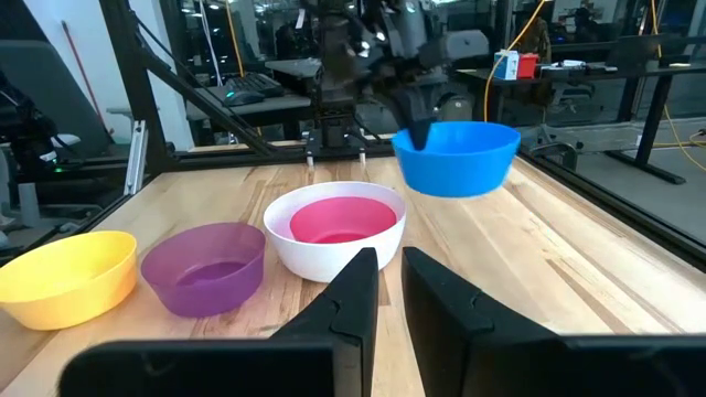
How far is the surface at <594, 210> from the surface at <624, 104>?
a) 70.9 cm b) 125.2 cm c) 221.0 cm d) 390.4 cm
d) 390.4 cm

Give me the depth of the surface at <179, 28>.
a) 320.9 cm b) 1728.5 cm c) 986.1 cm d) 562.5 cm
a) 320.9 cm

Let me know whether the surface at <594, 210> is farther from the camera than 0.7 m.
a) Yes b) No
b) No

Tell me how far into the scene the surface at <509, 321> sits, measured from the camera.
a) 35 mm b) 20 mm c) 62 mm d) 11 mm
c) 62 mm

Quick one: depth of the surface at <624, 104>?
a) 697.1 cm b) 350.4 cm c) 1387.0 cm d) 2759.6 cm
b) 350.4 cm

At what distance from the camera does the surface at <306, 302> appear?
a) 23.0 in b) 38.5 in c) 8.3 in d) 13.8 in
d) 13.8 in

